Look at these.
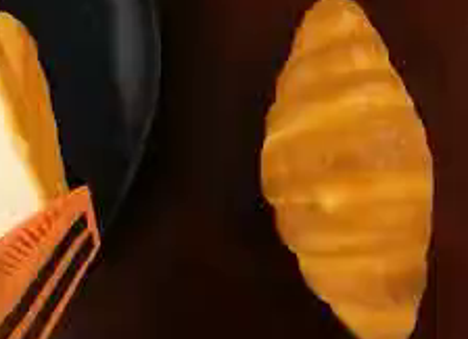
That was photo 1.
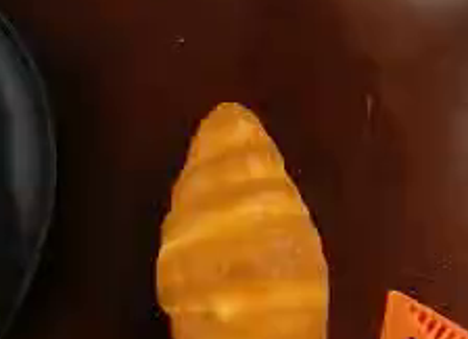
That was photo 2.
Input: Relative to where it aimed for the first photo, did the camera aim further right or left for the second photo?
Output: Right
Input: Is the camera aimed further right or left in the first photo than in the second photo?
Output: Left
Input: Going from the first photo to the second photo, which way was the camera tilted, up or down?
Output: Up
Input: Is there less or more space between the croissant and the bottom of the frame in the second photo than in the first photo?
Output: Less
